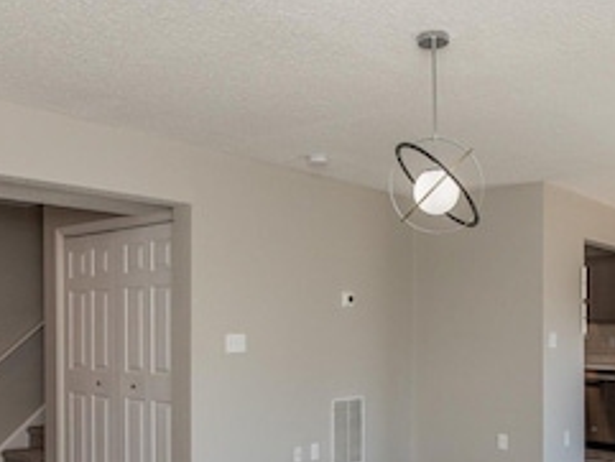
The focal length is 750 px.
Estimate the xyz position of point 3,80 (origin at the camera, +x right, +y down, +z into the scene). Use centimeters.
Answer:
(-139, -67, 367)

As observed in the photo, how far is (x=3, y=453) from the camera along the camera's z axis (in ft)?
22.7

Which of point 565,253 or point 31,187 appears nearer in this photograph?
point 31,187

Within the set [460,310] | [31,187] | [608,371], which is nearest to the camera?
[31,187]

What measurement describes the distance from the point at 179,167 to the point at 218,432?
173cm

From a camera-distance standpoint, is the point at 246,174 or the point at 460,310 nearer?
the point at 246,174

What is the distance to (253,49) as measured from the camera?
3237 millimetres

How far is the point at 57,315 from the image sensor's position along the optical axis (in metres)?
6.24

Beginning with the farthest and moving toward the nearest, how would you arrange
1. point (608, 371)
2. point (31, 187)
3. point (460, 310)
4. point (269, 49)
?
point (608, 371) → point (460, 310) → point (31, 187) → point (269, 49)

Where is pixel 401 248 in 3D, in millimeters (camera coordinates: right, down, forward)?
(834, 172, 6541)

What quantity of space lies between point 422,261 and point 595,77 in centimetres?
329

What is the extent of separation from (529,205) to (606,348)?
3.32 metres

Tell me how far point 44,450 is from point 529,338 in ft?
13.7

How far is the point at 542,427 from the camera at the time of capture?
567 cm

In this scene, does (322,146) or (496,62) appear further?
(322,146)

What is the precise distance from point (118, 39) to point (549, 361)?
4162 millimetres

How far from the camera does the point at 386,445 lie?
6178 mm

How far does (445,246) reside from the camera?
644 centimetres

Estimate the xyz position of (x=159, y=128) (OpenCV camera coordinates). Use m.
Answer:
(-0.84, -0.57, 4.51)

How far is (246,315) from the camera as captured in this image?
16.9 feet

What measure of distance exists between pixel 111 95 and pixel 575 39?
7.24 feet

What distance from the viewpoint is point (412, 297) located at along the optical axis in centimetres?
657

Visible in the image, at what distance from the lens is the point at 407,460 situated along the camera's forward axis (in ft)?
20.9
